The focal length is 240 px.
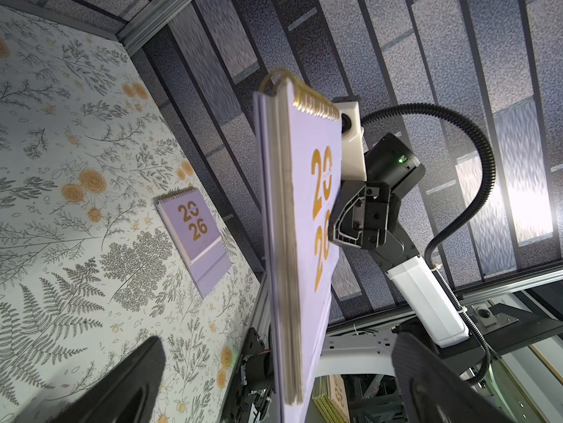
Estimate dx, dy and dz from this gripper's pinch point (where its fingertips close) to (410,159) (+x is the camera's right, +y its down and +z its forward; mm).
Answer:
(159, -110, 197)

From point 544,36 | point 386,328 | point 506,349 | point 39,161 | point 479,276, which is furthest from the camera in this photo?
point 386,328

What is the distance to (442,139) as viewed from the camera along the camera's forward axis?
1.973 ft

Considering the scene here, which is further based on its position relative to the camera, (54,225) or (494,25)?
(494,25)

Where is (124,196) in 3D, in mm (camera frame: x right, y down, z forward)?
(-282, -25, 417)

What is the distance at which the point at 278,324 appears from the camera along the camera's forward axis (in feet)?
0.33

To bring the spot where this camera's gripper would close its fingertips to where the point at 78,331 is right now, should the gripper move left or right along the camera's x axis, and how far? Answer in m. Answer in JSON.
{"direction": "left", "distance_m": 0.253}

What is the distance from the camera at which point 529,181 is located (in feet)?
1.99

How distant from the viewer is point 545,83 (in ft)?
1.74

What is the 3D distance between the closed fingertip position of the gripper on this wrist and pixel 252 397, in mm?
533

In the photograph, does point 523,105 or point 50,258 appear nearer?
point 50,258

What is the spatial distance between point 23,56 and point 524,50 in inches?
36.65

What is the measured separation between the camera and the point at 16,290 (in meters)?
0.26

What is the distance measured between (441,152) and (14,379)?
830 mm

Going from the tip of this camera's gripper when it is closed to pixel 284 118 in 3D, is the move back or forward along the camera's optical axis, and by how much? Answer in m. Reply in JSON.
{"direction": "back", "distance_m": 0.017}

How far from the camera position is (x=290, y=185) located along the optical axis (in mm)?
85

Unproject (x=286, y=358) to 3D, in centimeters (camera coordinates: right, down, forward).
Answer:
(0.2, 6.0, 10.5)

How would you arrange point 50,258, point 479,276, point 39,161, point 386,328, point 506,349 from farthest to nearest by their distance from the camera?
point 386,328, point 479,276, point 506,349, point 39,161, point 50,258

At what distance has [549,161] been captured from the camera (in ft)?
1.92

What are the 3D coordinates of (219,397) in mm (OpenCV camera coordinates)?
(-120, 334, 453)

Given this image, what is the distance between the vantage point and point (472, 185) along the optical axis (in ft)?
2.07

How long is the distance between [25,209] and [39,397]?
200mm

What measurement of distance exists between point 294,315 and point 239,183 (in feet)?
2.13

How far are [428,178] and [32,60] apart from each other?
84.0 cm

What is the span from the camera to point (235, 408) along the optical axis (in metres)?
0.47

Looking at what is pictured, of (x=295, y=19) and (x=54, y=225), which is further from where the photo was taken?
(x=295, y=19)

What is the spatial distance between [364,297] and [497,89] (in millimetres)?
631
